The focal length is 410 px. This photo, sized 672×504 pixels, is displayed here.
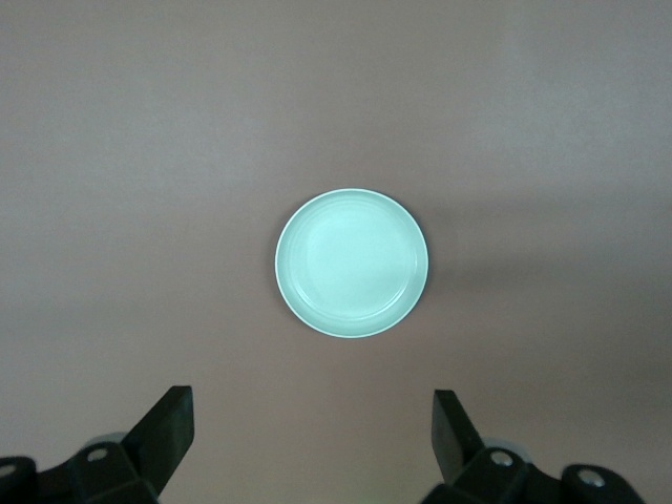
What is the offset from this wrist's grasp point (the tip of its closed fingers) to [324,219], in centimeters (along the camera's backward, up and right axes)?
(-37.7, 11.1, -0.9)

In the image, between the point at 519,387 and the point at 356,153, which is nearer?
the point at 356,153

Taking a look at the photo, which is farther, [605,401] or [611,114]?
[605,401]

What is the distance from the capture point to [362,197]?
0.53 m

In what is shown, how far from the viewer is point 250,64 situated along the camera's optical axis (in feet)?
1.67

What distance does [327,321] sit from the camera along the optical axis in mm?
561

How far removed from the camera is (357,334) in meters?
0.55

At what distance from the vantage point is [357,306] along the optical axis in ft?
1.85

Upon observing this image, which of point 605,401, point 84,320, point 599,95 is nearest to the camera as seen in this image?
point 599,95

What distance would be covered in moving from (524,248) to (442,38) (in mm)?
296

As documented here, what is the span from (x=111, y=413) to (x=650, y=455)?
81.6cm

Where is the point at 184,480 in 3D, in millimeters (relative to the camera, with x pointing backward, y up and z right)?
(-616, -342, -236)

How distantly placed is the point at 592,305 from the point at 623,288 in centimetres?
4.8

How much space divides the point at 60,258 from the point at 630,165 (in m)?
0.78

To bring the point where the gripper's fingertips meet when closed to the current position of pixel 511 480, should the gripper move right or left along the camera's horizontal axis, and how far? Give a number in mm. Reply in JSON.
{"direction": "right", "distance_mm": 52}

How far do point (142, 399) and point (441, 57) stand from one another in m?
0.63

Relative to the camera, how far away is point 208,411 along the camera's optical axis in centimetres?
59.5

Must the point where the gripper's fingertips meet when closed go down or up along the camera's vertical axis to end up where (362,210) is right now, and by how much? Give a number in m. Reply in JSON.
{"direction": "up", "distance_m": 0.123}

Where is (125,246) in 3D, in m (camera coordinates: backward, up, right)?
(-0.546, 0.014, -0.289)

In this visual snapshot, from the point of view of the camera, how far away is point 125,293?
559 mm

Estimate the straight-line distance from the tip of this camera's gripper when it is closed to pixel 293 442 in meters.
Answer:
0.50

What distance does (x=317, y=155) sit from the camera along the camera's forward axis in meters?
0.53

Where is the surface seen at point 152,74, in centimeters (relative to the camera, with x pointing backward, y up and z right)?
(-50.7, 22.9, -23.4)

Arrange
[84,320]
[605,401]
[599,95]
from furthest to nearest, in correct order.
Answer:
[605,401]
[84,320]
[599,95]

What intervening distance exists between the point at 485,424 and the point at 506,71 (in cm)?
49.8

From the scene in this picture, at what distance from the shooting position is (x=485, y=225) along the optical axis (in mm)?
553

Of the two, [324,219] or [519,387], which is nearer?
[324,219]
